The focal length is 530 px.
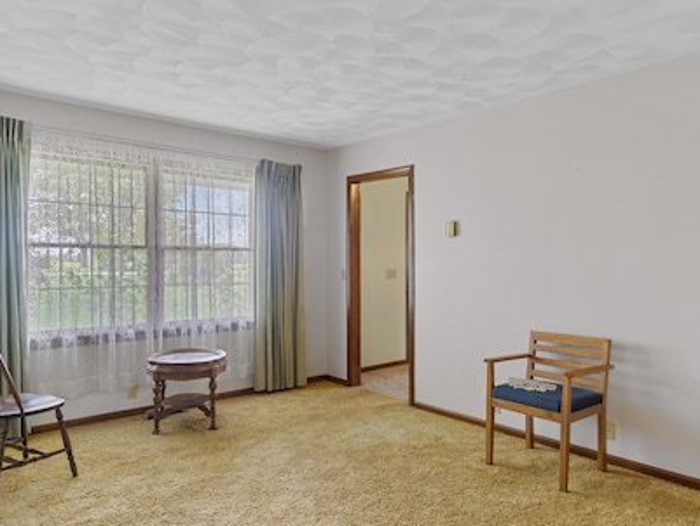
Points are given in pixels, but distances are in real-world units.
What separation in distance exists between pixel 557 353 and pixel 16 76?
157 inches

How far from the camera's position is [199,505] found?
2.76 metres

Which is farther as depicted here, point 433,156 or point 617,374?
point 433,156

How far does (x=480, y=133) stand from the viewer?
13.5 feet

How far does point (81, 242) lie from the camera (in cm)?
411

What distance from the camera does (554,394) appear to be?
3.02 m

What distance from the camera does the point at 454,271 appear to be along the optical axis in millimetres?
4344

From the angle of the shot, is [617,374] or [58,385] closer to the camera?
[617,374]

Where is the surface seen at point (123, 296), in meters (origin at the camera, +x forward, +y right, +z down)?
(4.33, -1.83, 0.27)

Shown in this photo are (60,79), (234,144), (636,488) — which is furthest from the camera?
(234,144)

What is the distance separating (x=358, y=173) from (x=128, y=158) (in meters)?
2.11

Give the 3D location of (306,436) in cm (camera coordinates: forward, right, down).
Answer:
(387, -32, 127)

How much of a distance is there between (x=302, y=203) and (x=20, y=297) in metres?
2.64

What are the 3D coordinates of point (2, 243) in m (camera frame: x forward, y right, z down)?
(3.71, -2.39, -0.13)

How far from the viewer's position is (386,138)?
4.97 meters

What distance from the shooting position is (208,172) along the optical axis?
190 inches

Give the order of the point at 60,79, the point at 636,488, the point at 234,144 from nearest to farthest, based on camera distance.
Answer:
the point at 636,488
the point at 60,79
the point at 234,144

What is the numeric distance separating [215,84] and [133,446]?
8.30 ft

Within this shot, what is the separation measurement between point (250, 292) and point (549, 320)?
2757 mm

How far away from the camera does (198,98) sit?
12.8ft

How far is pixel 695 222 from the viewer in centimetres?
296

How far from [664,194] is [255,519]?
290cm

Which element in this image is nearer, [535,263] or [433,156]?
[535,263]
